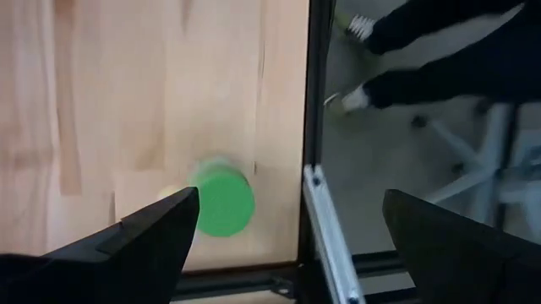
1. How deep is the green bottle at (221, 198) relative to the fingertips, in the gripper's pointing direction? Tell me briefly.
Something like 7.5cm.
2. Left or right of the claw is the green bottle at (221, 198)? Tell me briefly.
The answer is left.
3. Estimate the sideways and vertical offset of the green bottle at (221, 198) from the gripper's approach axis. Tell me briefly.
Move the gripper 4.6cm to the left and 4.1cm down.
